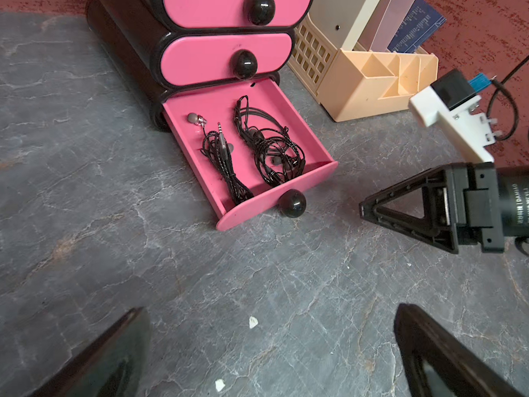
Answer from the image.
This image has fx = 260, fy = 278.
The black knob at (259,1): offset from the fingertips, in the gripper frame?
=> left: 13 mm / up: 111 mm / forward: 221 mm
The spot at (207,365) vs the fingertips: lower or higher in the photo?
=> lower
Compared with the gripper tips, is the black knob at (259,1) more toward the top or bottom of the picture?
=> top
